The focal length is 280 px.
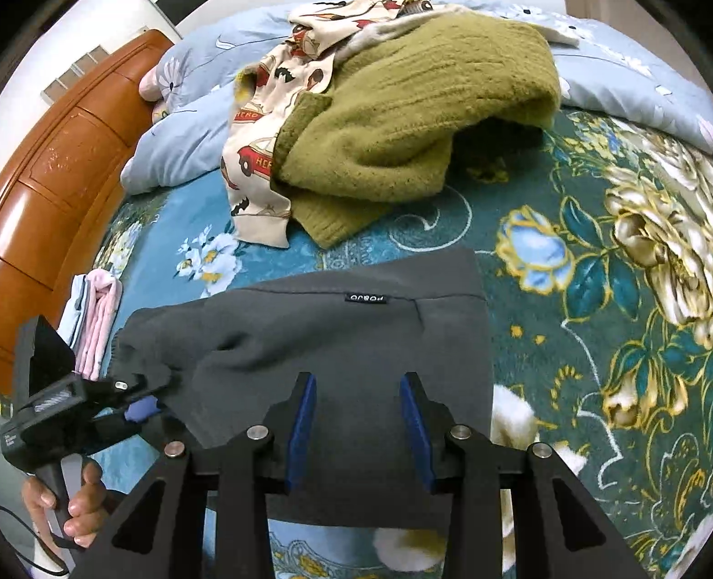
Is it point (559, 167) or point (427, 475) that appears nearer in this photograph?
point (427, 475)

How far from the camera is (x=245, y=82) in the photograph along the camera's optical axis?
27.9cm

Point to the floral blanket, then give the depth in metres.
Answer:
(585, 251), 0.176 metres

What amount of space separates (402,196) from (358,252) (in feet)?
0.226

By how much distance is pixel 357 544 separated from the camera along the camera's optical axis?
0.145m

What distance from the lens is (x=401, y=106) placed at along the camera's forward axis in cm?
18.0

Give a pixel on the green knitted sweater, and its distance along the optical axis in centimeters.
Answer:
(403, 133), 18.4 centimeters

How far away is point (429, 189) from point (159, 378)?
25.8 cm

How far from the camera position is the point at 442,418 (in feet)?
0.271

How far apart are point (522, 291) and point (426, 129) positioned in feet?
0.462

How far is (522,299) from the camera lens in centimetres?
18.5

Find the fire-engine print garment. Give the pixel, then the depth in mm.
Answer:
(262,146), 242 mm

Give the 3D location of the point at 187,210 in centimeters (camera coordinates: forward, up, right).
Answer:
(45.1, 15.7, -32.3)

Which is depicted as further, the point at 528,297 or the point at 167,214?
the point at 167,214

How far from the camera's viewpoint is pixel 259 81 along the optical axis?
0.284 metres

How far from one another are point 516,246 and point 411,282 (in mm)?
103

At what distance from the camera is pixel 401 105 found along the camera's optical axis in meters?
0.180

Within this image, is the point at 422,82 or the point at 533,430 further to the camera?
the point at 422,82

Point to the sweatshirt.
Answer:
[357, 342]

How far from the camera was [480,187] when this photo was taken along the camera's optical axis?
0.241 metres

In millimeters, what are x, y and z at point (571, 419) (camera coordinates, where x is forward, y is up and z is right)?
(133, -86, 149)
